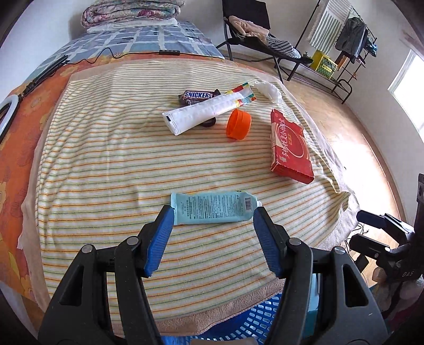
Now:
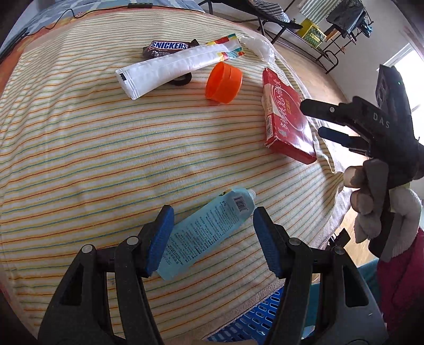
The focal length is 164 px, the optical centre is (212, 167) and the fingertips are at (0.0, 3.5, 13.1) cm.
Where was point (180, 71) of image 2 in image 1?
[207, 116]
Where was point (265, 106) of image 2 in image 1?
[272, 140]
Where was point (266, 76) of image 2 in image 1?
[273, 116]
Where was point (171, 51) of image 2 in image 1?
[200, 99]
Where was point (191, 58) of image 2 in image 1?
[215, 106]
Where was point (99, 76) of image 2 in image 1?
[148, 115]
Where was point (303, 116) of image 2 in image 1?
[304, 146]
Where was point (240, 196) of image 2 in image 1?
[249, 197]
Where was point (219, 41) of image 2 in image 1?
[235, 90]
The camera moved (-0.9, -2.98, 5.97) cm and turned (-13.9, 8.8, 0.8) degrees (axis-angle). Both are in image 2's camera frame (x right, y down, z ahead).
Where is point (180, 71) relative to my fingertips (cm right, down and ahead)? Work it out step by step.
Same point in image 1: (207, 116)
Lens distortion: too large to triangulate
Depth ≈ 15.1 cm
Right of the camera ≈ -3.4 cm
Down from the camera ≈ -10.2 cm
Offset = (right, down, depth) - fingertips = (-3.4, -10.2, 15.1) - (0.0, 3.5, 13.1) = (-3.4, -13.7, 2.0) cm
Between the fingers? no
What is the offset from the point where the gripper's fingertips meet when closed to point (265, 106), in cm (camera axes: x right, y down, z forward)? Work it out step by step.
Same point in image 1: (272, 140)
Lens distortion: small
With the camera's turn undone = (272, 140) rotated by (13.9, -8.8, -0.8) degrees = (247, 98)
Shift in x = 247 - 265 = -18 px
Pixels from centre = 247 - 212 = 35 px
Depth = (focal length × move right - pixels from centre × move ahead) / shift = (164 × (-0.9) - 35 × 5.97) / (-18) = (-147.6 - 208.95) / (-18) = -356.55 / (-18) = 19.8 cm
Right of the camera ≈ 7.0 cm
Down from the camera ≈ -8.1 cm
Offset = (right, down, depth) - fingertips = (7.0, -8.1, 19.8) - (0.0, 3.5, 13.1) = (7.0, -11.6, 6.7) cm
Between the fingers? no
